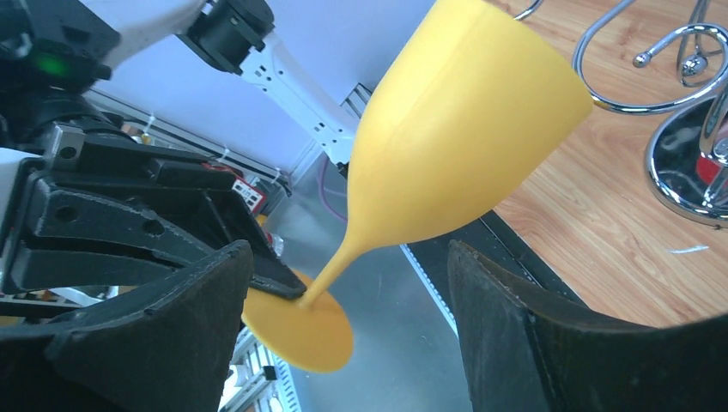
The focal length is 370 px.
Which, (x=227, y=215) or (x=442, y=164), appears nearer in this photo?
(x=442, y=164)

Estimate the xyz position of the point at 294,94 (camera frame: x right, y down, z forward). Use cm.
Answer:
(-8.7, -14.4, 48.6)

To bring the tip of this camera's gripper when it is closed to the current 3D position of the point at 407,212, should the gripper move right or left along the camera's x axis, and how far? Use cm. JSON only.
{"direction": "right", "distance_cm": 2.6}

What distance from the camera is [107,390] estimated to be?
0.066m

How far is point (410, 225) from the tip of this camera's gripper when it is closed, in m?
0.031

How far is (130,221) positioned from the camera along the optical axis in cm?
16.3

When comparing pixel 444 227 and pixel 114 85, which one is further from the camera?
pixel 114 85

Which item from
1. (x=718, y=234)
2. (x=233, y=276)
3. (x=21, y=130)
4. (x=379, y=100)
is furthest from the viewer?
(x=718, y=234)

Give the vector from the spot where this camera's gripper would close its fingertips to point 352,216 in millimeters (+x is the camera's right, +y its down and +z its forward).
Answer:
(2, -12, 28)

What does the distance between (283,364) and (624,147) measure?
675 mm

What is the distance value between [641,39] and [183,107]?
75.7 cm

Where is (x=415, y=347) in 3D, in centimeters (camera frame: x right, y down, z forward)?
(8.3, 21.3, 54.6)

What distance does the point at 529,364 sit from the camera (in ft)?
0.234

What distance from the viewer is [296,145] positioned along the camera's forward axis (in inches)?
35.04

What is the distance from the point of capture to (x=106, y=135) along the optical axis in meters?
0.209

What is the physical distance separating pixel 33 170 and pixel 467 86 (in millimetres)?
177

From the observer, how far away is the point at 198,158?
215 mm

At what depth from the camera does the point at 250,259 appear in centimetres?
14.4

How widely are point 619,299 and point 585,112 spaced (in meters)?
0.359

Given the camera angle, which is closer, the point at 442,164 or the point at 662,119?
the point at 442,164

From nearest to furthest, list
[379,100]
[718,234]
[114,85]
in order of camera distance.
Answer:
[379,100] < [718,234] < [114,85]

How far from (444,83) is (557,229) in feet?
1.332

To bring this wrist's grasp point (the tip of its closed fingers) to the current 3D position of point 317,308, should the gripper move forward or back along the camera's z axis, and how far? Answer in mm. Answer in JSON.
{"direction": "forward", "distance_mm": 54}

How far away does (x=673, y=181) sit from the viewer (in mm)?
385

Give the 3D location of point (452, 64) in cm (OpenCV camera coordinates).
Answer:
(3.3, -5.0, 13.2)

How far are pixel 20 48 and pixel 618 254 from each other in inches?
21.71

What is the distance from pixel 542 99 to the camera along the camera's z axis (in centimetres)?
12.9
